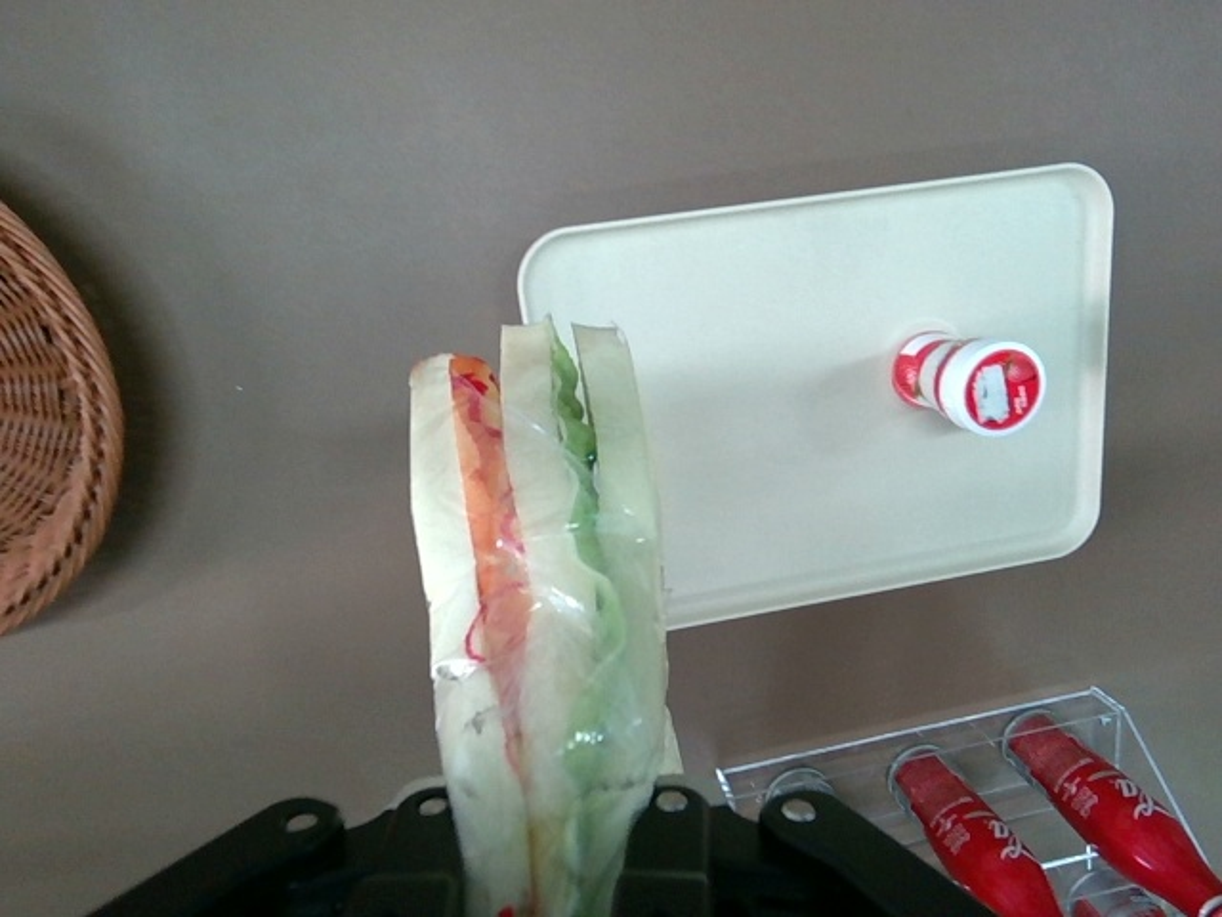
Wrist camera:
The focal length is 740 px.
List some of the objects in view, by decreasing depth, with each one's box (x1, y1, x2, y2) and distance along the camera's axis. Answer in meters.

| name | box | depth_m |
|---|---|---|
| clear plastic bin | [718, 688, 1188, 900] | 0.553 |
| red bottle | [888, 745, 1062, 917] | 0.468 |
| white tray | [519, 164, 1113, 627] | 0.464 |
| red bottle | [1004, 711, 1222, 917] | 0.448 |
| brown wicker basket | [0, 204, 122, 634] | 0.414 |
| red and white bottle | [892, 332, 1046, 436] | 0.401 |

